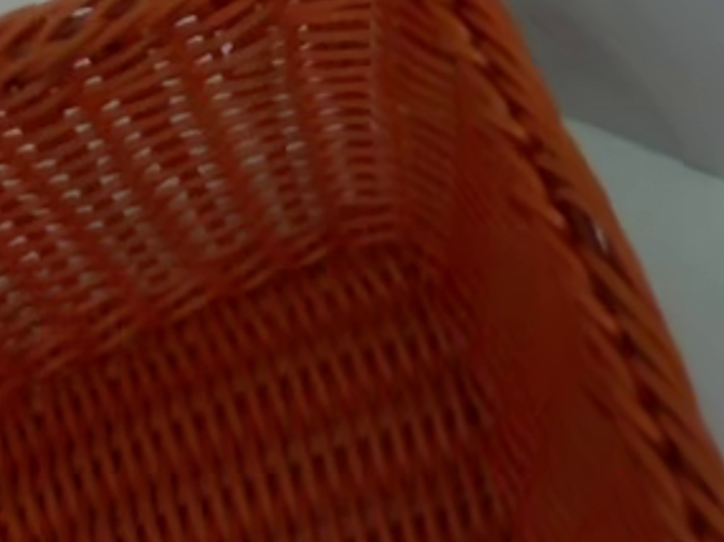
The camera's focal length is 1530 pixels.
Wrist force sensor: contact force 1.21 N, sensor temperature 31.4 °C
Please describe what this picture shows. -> The picture shows a slightly blurred close-up of the inside of an empty-looking orange-red woven basket, with a pale surface visible beyond its rim.
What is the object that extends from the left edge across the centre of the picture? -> A woven basket
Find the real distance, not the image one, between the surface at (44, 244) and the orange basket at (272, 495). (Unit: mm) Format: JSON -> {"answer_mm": 88}
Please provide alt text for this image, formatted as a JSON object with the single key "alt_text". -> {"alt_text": "Close-up view into the corner of a reddish-orange wicker basket with a braided rim"}
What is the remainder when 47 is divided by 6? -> The remainder is 5.
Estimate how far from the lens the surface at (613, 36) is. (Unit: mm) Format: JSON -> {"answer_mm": 380}
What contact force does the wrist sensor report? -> 1.21 N
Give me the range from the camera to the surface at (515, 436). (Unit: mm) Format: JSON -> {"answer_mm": 379}
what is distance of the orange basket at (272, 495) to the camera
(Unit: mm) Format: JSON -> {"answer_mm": 407}
